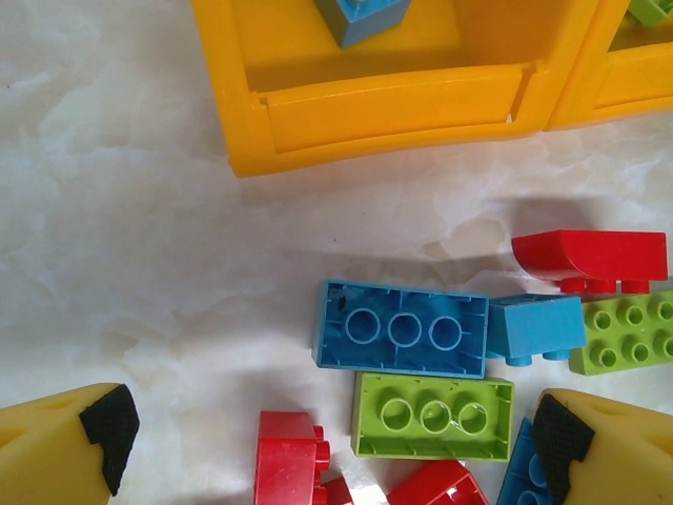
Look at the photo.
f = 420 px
Q: In the image, to move the lime green lego near (407, 416) to the blue brick near (374, 328), is the direction down or up?
A: Up
Q: If the fingers spread to 20 millimetres, is the blue brick near (374, 328) too wide for them?
A: Yes
